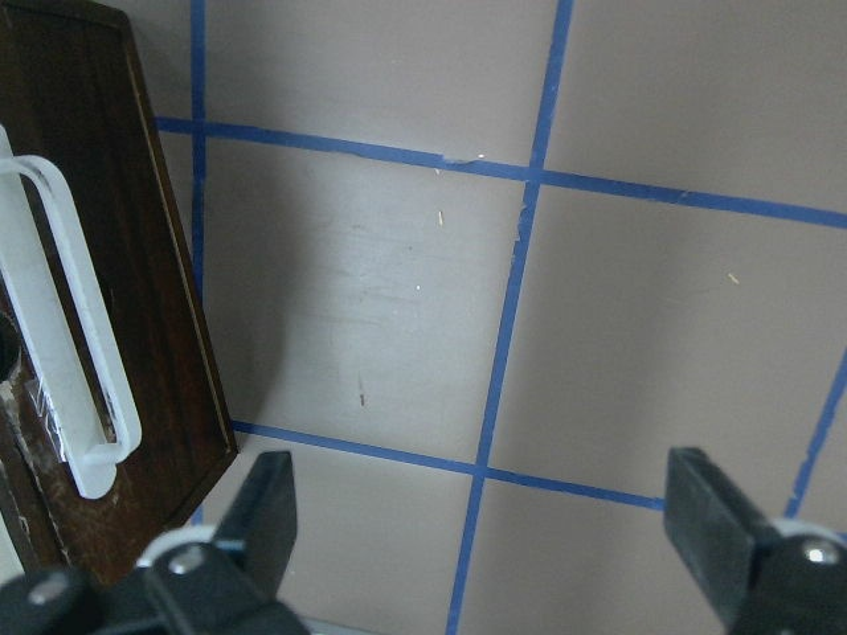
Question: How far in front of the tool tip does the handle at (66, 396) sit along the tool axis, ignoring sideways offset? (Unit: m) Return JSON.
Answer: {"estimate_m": 0.156}

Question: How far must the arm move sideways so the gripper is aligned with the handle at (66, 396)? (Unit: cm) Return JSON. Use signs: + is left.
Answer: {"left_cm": 20.8}

